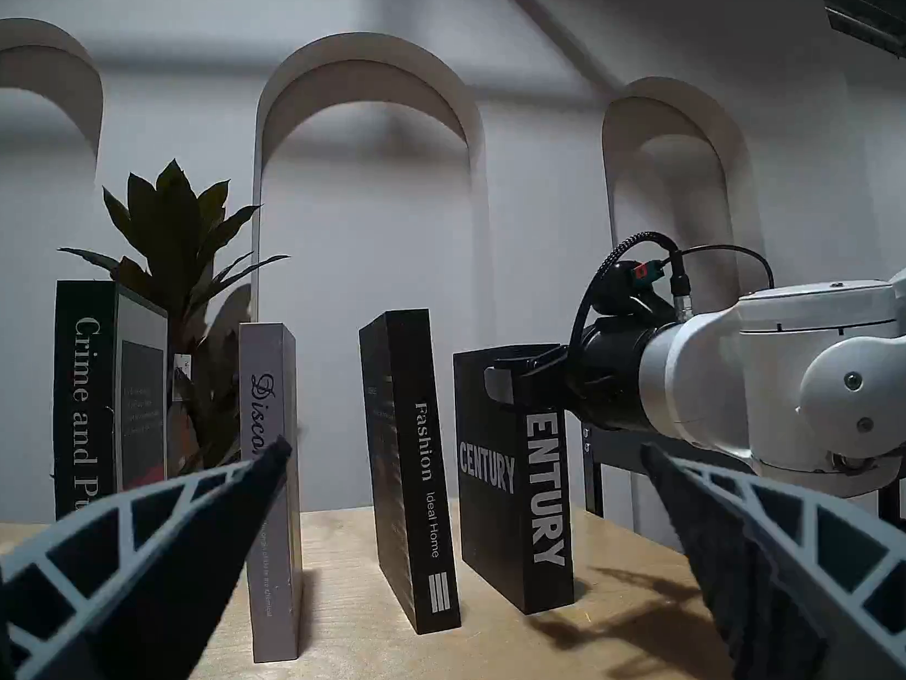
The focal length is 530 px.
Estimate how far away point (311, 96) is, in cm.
195.6
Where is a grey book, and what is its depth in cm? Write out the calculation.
Location: (266, 342)
Edge pixels: (264, 323), (276, 660)
Apparent size = √((276 − 264)² + (660 − 323)²) = 337 px
Actual size ≈ 23.9 cm
Distance from the camera = focal length × actual size / apparent size = 530 × 23.9 / 337 = 37.6 cm
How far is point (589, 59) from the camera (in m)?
2.12
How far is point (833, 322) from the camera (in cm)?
22.5
